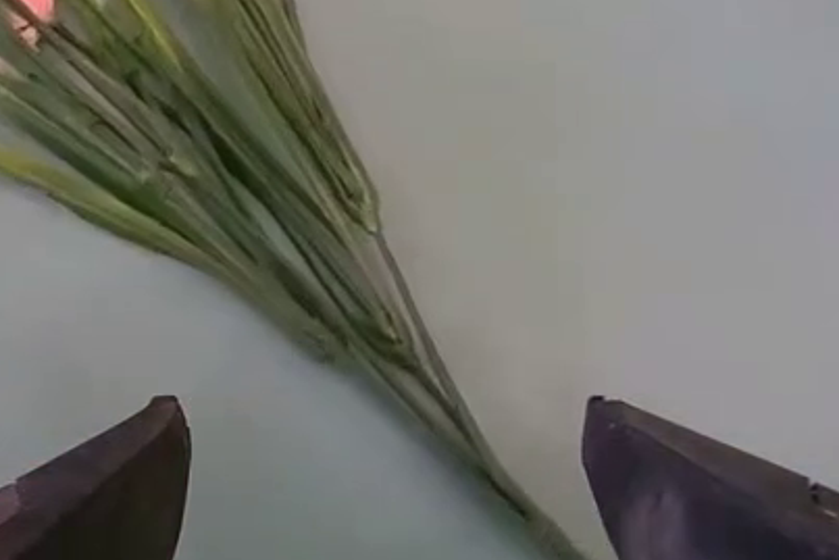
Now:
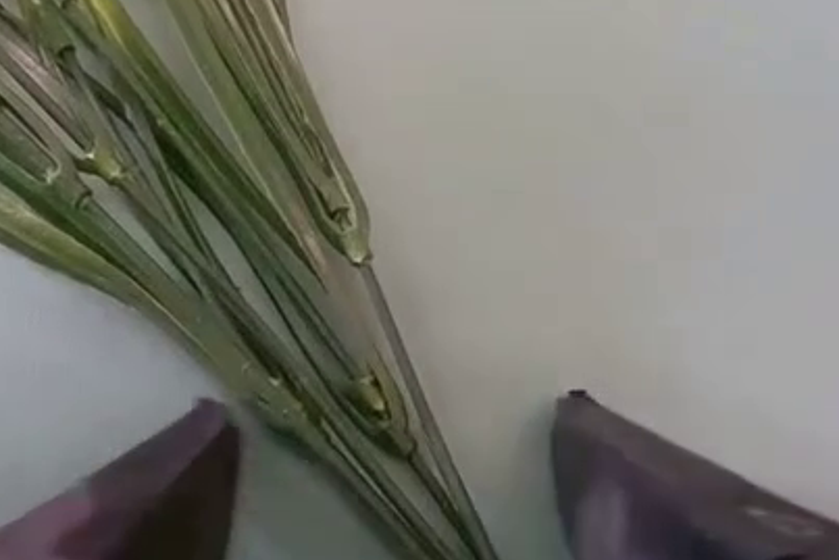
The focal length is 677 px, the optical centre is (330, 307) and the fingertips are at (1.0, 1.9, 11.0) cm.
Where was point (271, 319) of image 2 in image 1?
[307, 275]
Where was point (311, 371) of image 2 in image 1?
[338, 311]
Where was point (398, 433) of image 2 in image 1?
[406, 353]
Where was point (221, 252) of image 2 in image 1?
[266, 226]
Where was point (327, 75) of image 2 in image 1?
[342, 91]
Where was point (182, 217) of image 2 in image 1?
[235, 201]
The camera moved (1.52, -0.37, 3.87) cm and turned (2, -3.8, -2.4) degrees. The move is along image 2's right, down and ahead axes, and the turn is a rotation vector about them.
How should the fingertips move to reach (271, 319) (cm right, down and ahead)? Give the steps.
In image 1: (307, 275)
Lens distortion: small
With the camera's turn undone = (307, 275) rotated by (-2, 3.8, 2.4) degrees = (353, 299)
Parallax in x = 353 − 271 = 82 px
Pixels from centre = 353 − 330 = 23 px
Depth = (focal length × move right − pixels from centre × move ahead) / parallax = (677 × 1.52 − 23 × 3.87) / 82 = (1029.04 − 89.01) / 82 = 940.03 / 82 = 11.5 cm
Right of the camera = (x − centre x) × depth / focal length = (271 − 330) × 11.5 / 677 = -1.0 cm
Down from the camera = (y − centre y) × depth / focal length = (319 − 307) × 11.5 / 677 = 0.2 cm
Offset = (right, down, depth) − fingertips = (-1.0, 0.2, 11.5) − (1.0, 1.9, 11.0) = (-2.0, -1.7, 0.5) cm
Between the fingers? maybe
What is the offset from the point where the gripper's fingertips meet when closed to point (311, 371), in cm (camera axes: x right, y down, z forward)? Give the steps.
In image 1: (338, 311)
Lens distortion: small
With the camera's turn undone = (338, 311) rotated by (-2, 3.8, 2.4) degrees = (382, 336)
Parallax in x = 382 − 311 = 71 px
Pixels from centre = 382 − 330 = 52 px
Depth = (focal length × move right − pixels from centre × move ahead) / parallax = (677 × 1.52 − 52 × 3.87) / 71 = (1029.04 − 201.24) / 71 = 827.8 / 71 = 11.7 cm
Right of the camera = (x − centre x) × depth / focal length = (311 − 330) × 11.7 / 677 = -0.3 cm
Down from the camera = (y − centre y) × depth / focal length = (371 − 307) × 11.7 / 677 = 1.1 cm
Offset = (right, down, depth) − fingertips = (-0.3, 1.1, 11.7) − (1.0, 1.9, 11.0) = (-1.3, -0.8, 0.7) cm
Between the fingers? maybe
